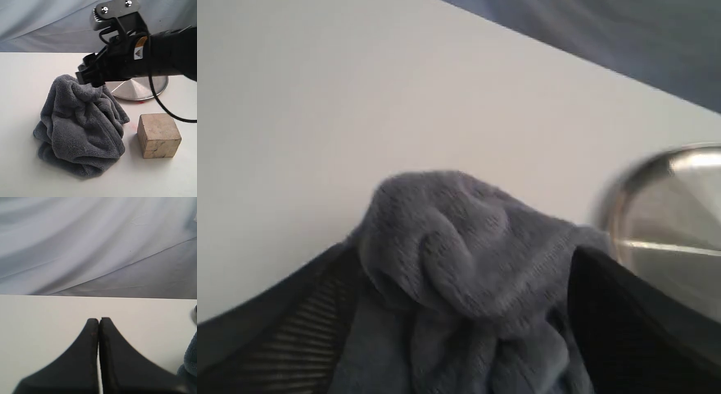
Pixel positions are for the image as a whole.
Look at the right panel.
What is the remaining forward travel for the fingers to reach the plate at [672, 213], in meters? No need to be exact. around 0.25 m
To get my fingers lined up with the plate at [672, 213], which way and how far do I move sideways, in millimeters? right: 202 mm
